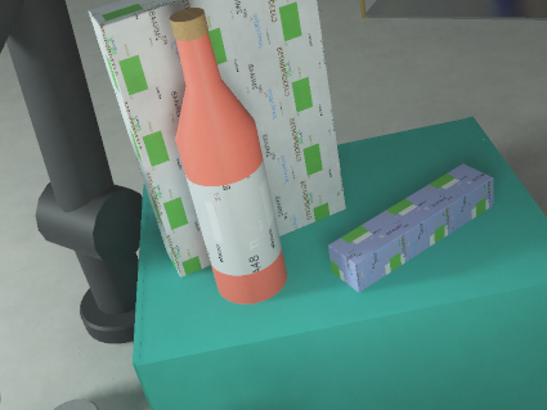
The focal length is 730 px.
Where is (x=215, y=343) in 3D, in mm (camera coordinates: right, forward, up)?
(-57, 714, -136)

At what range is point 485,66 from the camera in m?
1.58

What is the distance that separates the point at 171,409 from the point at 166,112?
30.4cm

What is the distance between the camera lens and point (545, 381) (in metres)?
0.79

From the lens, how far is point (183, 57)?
0.62m

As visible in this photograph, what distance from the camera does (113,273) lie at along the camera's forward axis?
3.399 feet

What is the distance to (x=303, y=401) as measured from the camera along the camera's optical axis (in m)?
0.77

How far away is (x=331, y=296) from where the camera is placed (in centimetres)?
74.0

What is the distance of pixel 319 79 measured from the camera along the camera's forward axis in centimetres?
74.9

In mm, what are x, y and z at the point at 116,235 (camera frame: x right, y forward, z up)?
(-214, 989, -42)

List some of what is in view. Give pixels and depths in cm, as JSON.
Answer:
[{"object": "box", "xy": [411, 226], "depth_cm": 74.7}]

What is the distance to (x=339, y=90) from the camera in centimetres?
160.2
